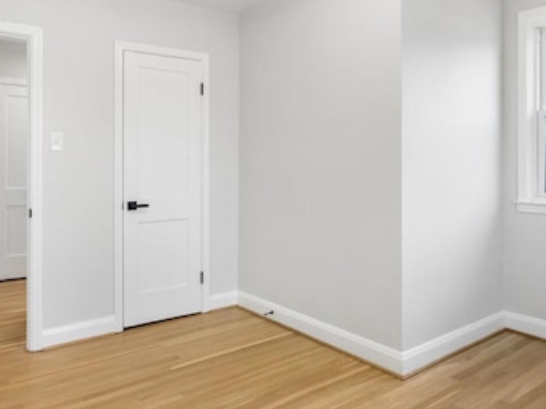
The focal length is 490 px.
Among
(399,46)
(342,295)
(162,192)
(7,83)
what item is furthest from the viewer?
(7,83)

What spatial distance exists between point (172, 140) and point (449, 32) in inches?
87.2

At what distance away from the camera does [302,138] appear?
354cm

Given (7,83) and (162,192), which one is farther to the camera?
(7,83)

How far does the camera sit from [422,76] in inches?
115

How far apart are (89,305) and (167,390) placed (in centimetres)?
115

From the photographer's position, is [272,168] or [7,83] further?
[7,83]

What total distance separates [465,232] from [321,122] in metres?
1.23

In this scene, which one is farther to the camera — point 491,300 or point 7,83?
point 7,83

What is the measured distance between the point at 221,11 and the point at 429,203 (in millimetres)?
2390

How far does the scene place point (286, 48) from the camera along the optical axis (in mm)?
3640

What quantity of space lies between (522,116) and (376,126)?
4.13ft

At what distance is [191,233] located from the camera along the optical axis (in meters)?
4.10

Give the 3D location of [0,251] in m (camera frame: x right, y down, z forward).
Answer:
(-2.82, 0.47, 5.26)

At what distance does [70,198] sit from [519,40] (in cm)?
339

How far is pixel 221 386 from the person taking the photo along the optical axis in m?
2.82

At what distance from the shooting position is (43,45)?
329 centimetres

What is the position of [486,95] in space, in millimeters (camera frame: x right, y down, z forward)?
(1524, -777, 3393)

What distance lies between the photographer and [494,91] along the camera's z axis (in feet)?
11.3

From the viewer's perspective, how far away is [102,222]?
363 cm

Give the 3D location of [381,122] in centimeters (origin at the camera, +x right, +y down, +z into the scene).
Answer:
(66, -50, 293)

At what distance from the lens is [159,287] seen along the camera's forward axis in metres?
3.94

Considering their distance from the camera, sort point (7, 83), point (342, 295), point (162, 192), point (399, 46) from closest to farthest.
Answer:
point (399, 46)
point (342, 295)
point (162, 192)
point (7, 83)
